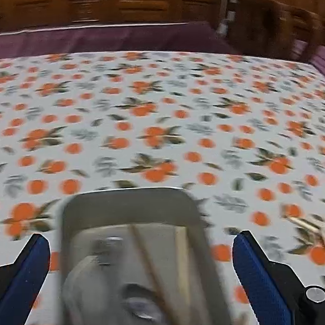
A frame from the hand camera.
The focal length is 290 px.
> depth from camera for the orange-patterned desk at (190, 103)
Approx. 478 millimetres
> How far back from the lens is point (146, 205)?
Approx. 275 millimetres
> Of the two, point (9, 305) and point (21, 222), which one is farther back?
Point (21, 222)
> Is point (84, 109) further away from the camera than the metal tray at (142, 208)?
Yes
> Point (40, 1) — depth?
Approx. 1014 millimetres
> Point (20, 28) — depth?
Approx. 1044 millimetres
